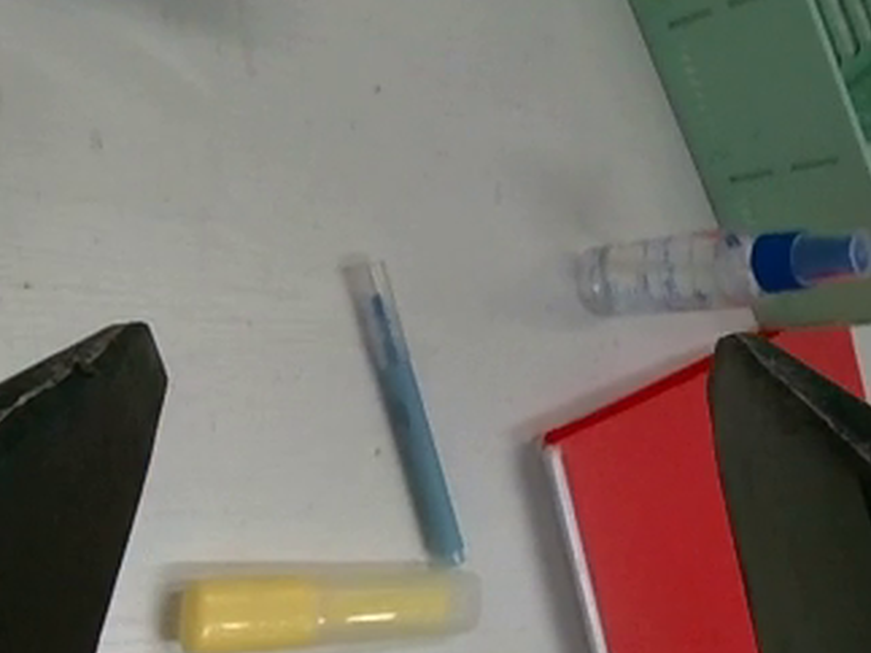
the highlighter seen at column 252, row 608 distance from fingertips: 222 mm.
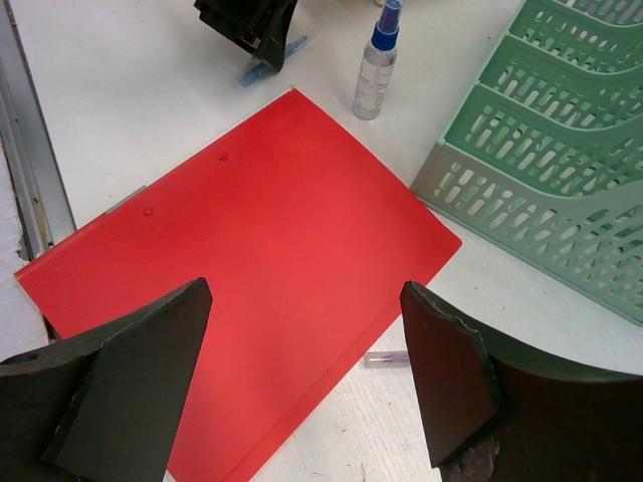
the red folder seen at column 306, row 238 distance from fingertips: 215 mm.
